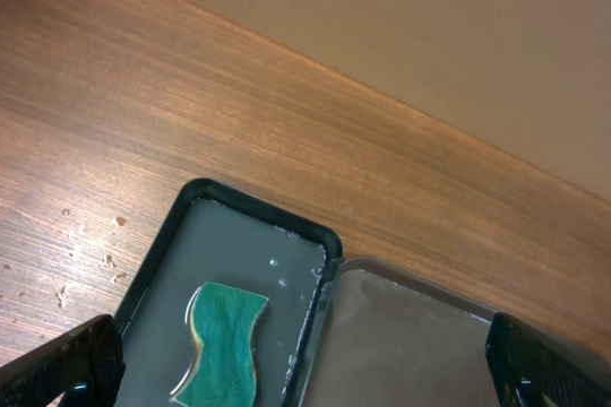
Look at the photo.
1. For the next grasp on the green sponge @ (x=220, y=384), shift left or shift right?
left
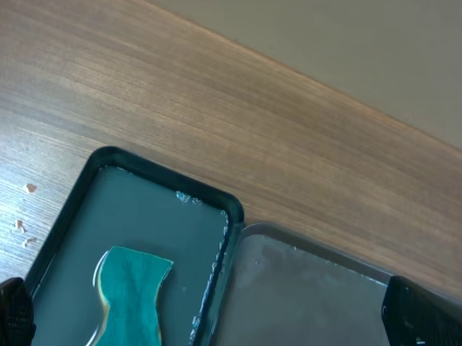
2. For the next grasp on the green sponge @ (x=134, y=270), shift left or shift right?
left
